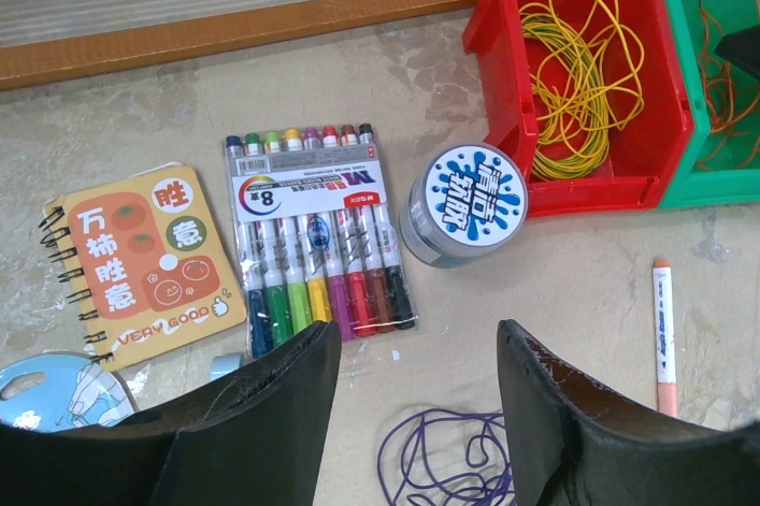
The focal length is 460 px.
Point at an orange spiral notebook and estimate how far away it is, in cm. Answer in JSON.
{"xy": [131, 234], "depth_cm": 26.6}
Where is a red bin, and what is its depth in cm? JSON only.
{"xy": [626, 186], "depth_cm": 31.8}
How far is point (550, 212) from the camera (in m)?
0.311
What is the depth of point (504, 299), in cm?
32.7
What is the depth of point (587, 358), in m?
0.335
